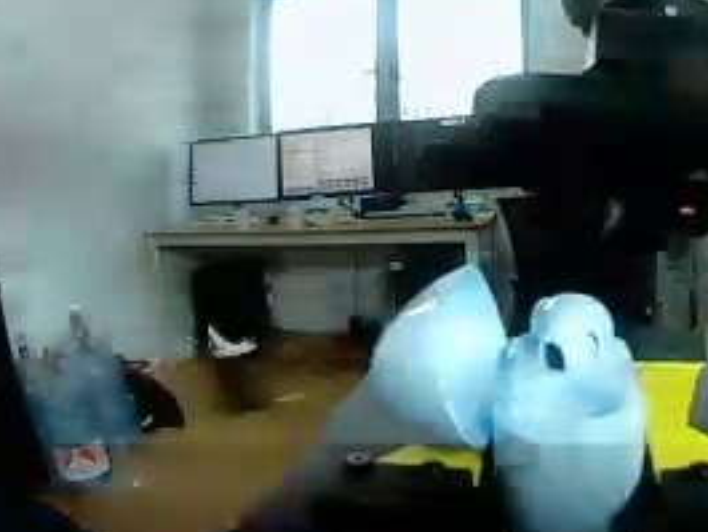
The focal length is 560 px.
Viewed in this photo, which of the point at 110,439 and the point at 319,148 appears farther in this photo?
the point at 319,148

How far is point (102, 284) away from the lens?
8.342 ft

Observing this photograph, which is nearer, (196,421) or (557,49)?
(196,421)

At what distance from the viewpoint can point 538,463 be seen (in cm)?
8.2

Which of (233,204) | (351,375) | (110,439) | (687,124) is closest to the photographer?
(687,124)

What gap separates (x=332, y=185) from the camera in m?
2.743

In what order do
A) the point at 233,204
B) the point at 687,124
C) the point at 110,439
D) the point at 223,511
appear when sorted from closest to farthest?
the point at 687,124 < the point at 223,511 < the point at 110,439 < the point at 233,204

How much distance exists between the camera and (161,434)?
2159 mm

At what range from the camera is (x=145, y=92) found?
2.761 metres

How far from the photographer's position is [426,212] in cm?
239.3

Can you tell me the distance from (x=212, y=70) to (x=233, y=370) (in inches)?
71.35

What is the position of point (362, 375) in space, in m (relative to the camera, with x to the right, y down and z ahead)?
(0.019, 0.502, 2.598)

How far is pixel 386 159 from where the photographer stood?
8.728ft

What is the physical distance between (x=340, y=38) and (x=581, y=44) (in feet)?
4.528

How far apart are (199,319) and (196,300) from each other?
0.099m

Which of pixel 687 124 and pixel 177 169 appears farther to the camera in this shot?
pixel 177 169

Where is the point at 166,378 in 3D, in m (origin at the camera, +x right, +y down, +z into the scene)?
(-1.004, 0.576, 2.783)

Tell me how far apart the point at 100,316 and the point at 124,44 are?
130.2 cm

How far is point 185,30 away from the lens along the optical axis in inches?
116.88

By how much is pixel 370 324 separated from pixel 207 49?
184.9 centimetres

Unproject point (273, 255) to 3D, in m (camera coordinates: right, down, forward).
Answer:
(-0.470, -0.053, 3.250)

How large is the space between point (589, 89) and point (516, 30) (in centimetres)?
290.6

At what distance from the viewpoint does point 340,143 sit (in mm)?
2717
